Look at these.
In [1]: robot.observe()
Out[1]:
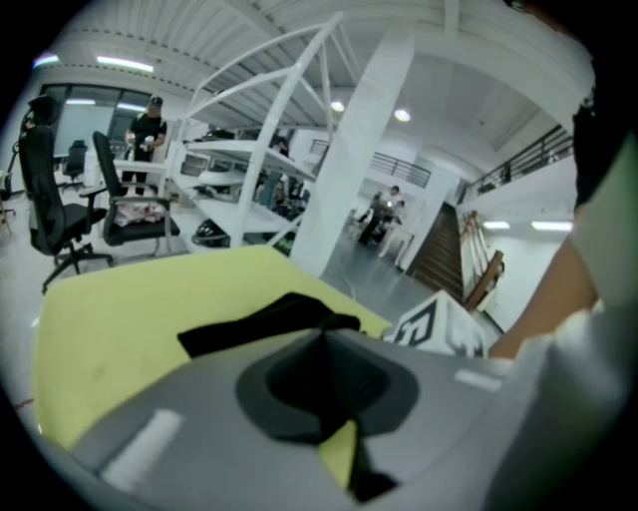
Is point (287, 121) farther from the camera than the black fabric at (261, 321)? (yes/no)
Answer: Yes.
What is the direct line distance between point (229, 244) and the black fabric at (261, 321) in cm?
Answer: About 133.0 centimeters.
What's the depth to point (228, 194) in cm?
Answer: About 104.6 centimeters.
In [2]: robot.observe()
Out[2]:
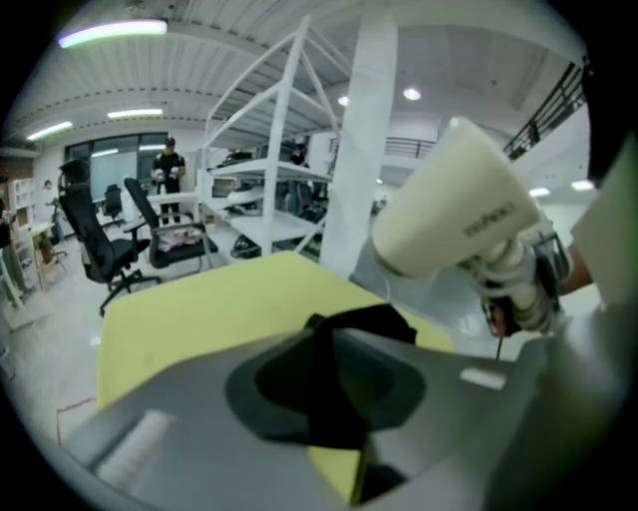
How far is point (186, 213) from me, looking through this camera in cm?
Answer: About 108.2 centimeters.
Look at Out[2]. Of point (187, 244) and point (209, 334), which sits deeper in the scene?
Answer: Point (187, 244).
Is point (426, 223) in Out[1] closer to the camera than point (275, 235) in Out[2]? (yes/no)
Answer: No.
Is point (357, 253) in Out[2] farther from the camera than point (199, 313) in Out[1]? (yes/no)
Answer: Yes.
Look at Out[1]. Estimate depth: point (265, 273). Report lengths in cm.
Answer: About 39.2 centimeters.
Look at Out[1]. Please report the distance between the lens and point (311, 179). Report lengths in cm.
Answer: About 101.8 centimeters.
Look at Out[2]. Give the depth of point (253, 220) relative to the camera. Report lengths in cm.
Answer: About 114.9 centimeters.
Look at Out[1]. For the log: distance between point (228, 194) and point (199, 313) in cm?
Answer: About 115.5 centimeters.
